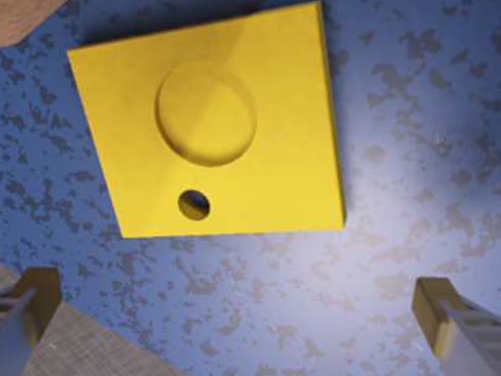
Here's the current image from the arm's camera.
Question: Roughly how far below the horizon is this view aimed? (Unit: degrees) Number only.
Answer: 62

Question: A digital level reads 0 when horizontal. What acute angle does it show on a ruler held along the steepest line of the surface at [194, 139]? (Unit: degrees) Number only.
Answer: 0

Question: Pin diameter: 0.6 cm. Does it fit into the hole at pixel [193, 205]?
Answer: Yes.

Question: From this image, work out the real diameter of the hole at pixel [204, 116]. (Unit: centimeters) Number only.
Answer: 3.2

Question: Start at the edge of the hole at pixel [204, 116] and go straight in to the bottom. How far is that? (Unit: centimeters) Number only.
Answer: 0.4

